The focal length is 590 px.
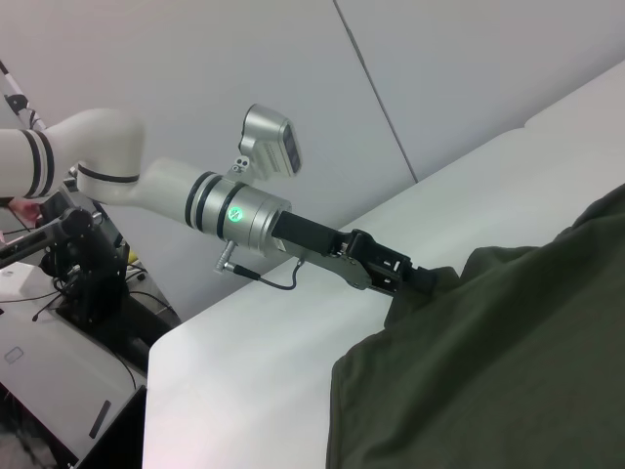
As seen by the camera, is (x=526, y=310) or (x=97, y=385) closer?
(x=526, y=310)

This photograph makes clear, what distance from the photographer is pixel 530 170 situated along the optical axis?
0.689m

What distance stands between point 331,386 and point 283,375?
83 millimetres

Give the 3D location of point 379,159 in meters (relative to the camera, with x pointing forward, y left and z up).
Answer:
(0.832, -0.086, 0.108)

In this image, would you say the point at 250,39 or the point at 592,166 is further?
the point at 250,39

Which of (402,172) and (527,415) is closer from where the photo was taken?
(527,415)

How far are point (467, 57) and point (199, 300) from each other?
0.503 m

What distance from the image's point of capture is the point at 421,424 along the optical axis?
16.19 inches

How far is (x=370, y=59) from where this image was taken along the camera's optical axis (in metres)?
0.787

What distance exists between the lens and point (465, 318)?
0.487 metres

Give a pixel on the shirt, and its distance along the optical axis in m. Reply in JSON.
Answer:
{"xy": [507, 361], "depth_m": 0.425}

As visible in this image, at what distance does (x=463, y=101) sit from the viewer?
834mm

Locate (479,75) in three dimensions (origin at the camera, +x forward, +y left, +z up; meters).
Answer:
(0.828, -0.225, 0.224)

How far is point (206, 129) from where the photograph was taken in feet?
2.512

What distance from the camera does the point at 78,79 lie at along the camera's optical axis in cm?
71.2

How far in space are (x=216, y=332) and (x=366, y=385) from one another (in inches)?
11.79

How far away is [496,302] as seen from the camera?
48.4cm

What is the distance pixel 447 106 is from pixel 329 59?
7.17 inches
